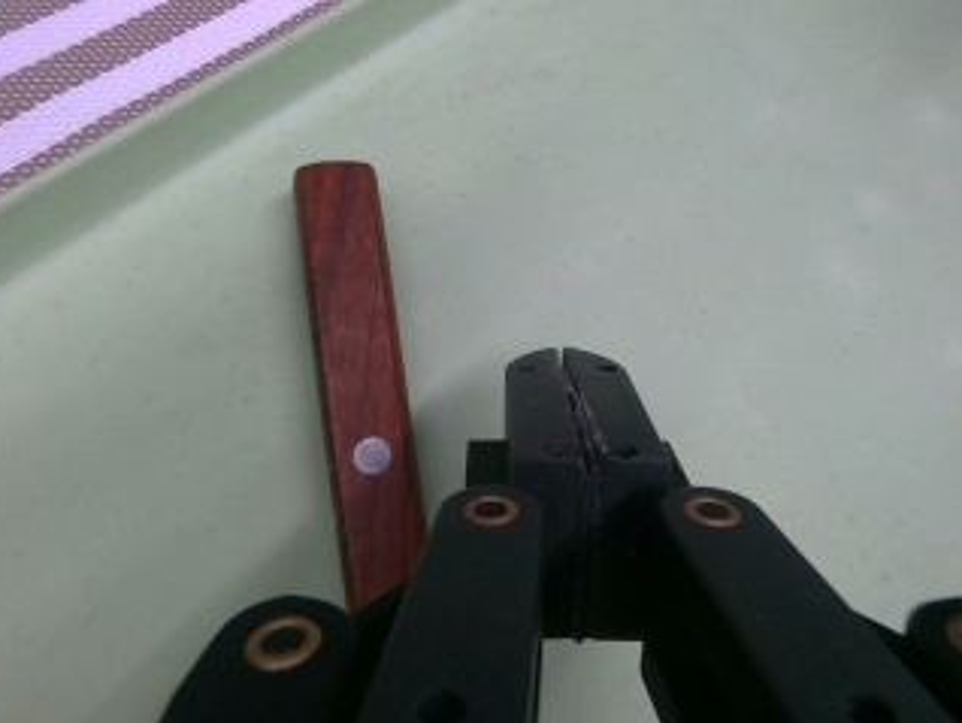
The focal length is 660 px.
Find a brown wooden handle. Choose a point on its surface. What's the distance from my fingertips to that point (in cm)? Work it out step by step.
Where the fingertips would meet: at (558, 407), depth ≈ 11.4 cm
Brown wooden handle: at (340, 207), depth ≈ 13.1 cm
Forward = object depth - fingertip depth = 13.1 - 11.4 = 1.7 cm
Right of the fingertips ≈ -4.2 cm
Down from the fingertips ≈ -3.9 cm
Distance = sqrt(forward^2 + right^2 + down^2) = sqrt(1.7^2 + (-4.2)^2 + (-3.9)^2) = 6.0 cm
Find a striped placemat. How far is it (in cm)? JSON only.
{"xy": [4, 80], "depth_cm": 14.5}
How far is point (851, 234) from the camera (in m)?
0.162
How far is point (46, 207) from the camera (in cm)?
12.3
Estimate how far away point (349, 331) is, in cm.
12.0
